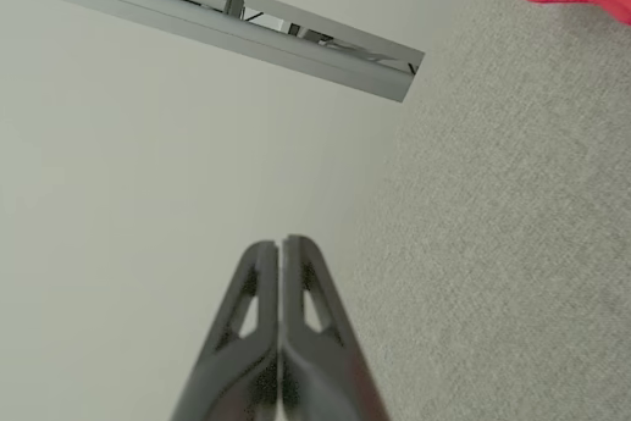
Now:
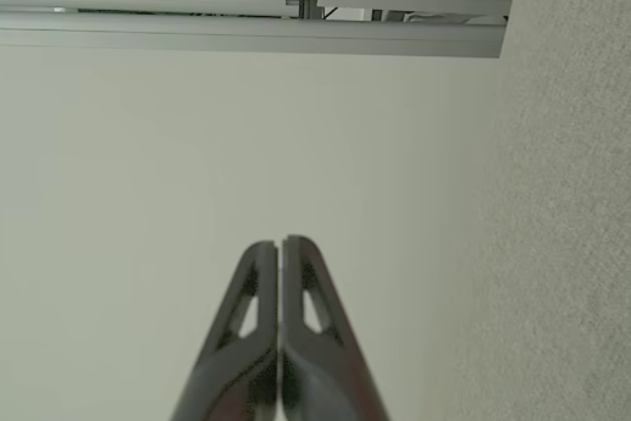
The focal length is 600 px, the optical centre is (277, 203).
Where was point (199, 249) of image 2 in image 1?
[66, 219]
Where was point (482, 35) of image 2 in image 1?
[390, 78]
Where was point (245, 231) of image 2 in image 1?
[120, 211]
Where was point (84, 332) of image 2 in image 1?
out of view
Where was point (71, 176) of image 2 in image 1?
out of view
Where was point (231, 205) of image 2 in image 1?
[110, 182]
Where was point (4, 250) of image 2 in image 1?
out of view
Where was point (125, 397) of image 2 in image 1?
out of view
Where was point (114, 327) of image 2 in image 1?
out of view
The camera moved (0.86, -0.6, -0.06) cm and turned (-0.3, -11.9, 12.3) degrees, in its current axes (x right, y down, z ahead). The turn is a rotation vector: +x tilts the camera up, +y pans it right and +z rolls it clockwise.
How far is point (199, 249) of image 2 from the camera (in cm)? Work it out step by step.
Same point in image 1: (66, 219)
Lens distortion: small
Without the rotation = (66, 219) rotated by (0.3, 11.9, -12.3) degrees = (205, 245)
Disparity in x = 205 - 199 = 6 px, too small to triangulate
Depth by eye ≈ 83.3 cm
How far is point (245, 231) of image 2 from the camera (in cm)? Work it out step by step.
Same point in image 1: (120, 211)
Lens distortion: small
Without the rotation = (120, 211) rotated by (0.3, 11.9, -12.3) degrees = (252, 227)
Disparity in x = 252 - 245 = 7 px, too small to triangulate
Depth by eye ≈ 81.9 cm
